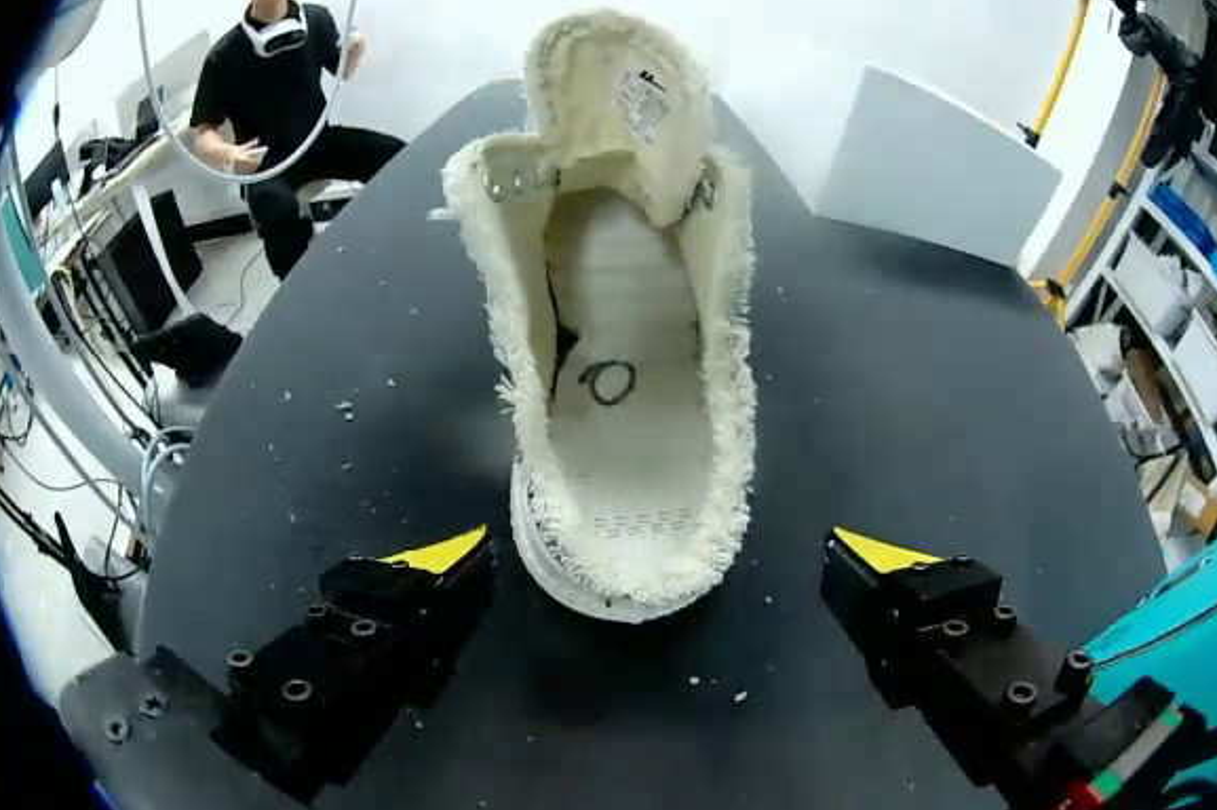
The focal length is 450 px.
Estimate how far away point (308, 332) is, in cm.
18.3
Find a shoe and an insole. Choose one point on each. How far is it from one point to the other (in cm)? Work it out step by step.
Shoe: pixel (623, 492), depth ≈ 14.9 cm
Insole: pixel (627, 408), depth ≈ 17.3 cm
Difference in the image plane ≈ 2.8 cm
Depth difference = 17.3 − 14.9 = 2.4 cm
Straight-line distance = √(difference in the image plane² + depth difference²) = √(2.8² + 2.4²) = 3.7 cm
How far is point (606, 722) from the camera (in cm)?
10.9
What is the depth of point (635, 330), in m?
0.198
